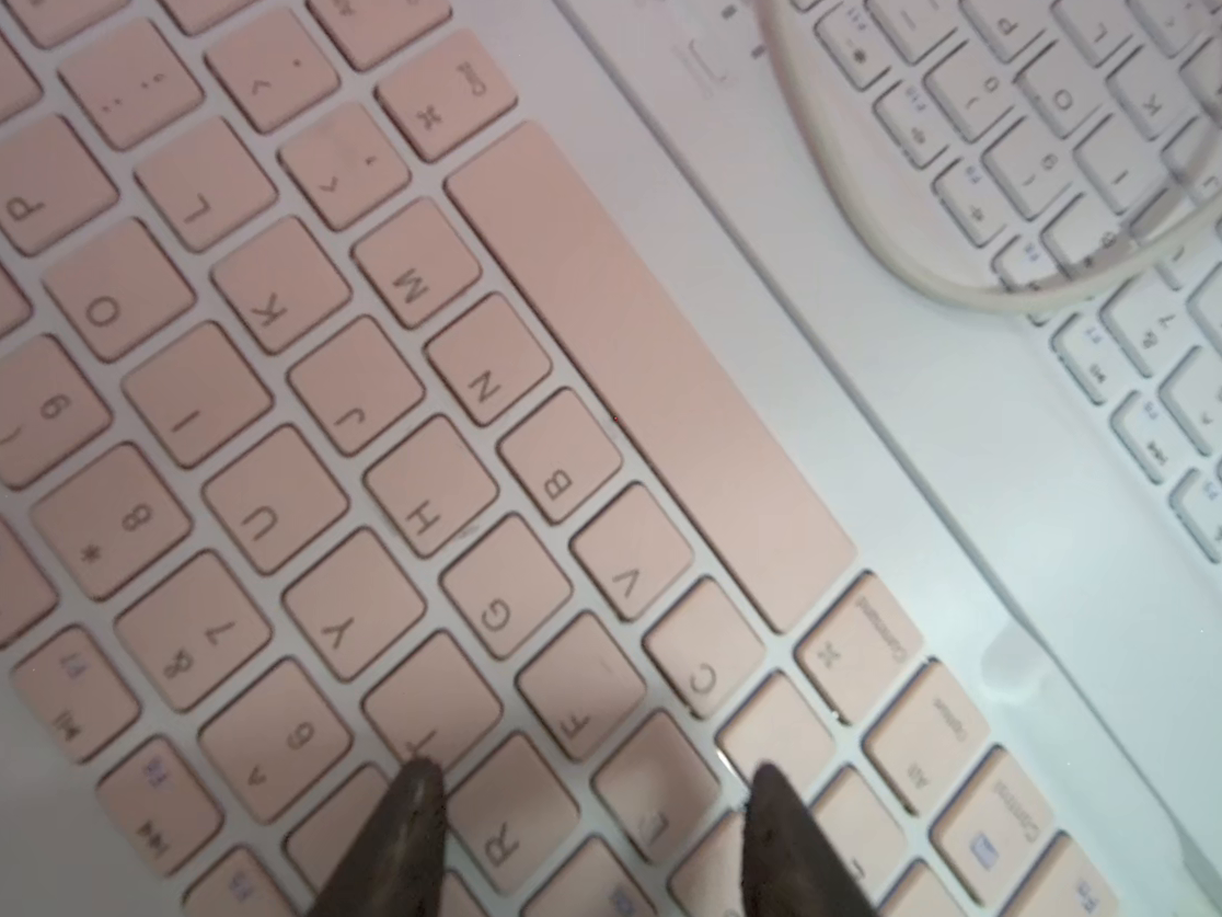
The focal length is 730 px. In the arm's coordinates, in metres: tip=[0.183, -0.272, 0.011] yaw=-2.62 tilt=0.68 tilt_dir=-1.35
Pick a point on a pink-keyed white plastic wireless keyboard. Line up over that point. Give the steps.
Pink-keyed white plastic wireless keyboard: at (214, 311)
Spot straight below the gripper: (582, 795)
Error right in the image ≈ -0.051 m
Error up in the image ≈ 0.060 m
Image right, in the arm's axes = (cos(yaw), sin(yaw)) = (cos(-2.62), sin(-2.62)) = (-0.867, -0.498)
Image up, in the arm's axes = (-sin(yaw), cos(yaw)) = (0.498, -0.867)
Move = error right · image right + error up · image up = -0.051 · (-0.867, -0.498) + 0.060 · (0.498, -0.867) = (0.074, -0.027) m
Target = tip + move = (0.183, -0.272) + (0.074, -0.027) = (0.257, -0.299) m
Length of the move = √(0.074² + (-0.027)²) = 0.079 m
Lined up before moving (within 0.02 m)? 0.079 ≥ 0.02, so no
